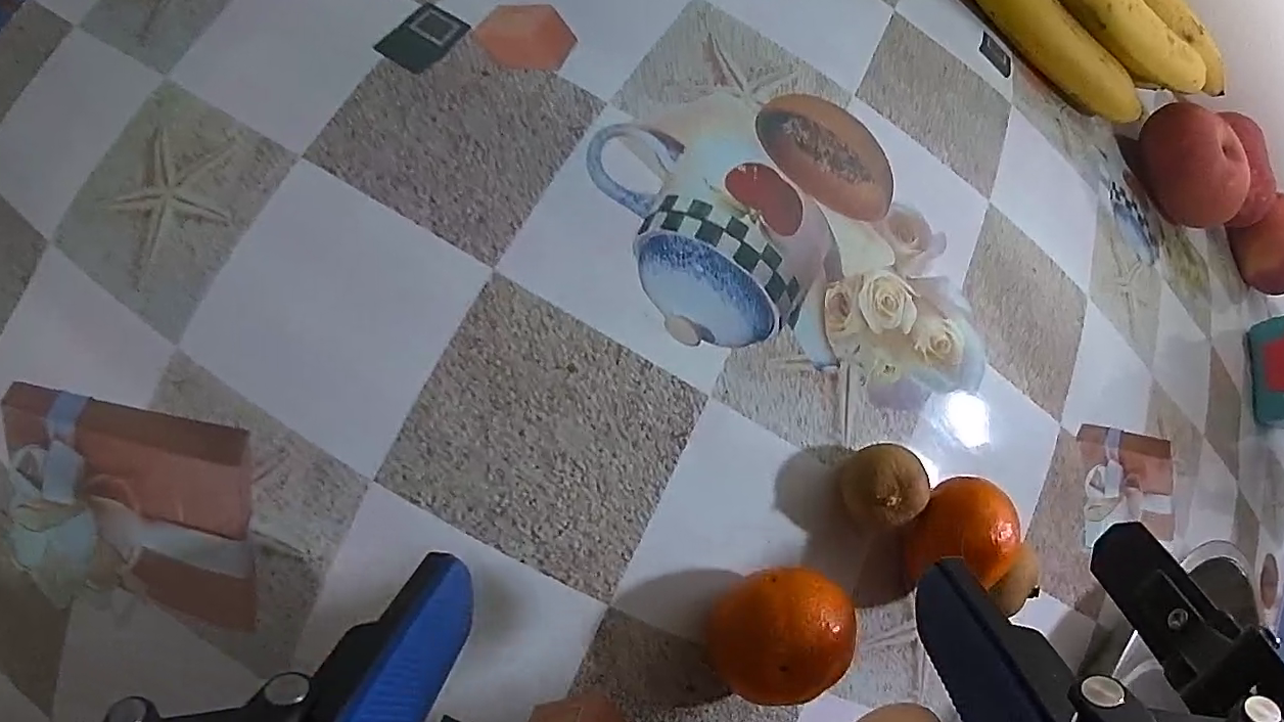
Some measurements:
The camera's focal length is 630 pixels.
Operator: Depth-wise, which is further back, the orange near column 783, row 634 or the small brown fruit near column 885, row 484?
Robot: The small brown fruit.
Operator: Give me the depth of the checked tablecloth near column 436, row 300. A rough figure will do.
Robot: 15 centimetres.
